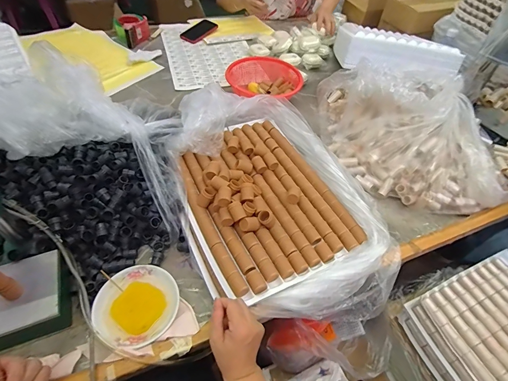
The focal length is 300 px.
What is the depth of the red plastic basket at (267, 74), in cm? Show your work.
Opposite edges: (224, 76), (303, 79)
Actual span: about 25.6 cm
Apparent span = sqrt((303 - 224)^2 + (79 - 76)^2) = 79 px
Distance from the camera = focal length * actual span / apparent span = 300 * 25.6 / 79 = 97.2 cm
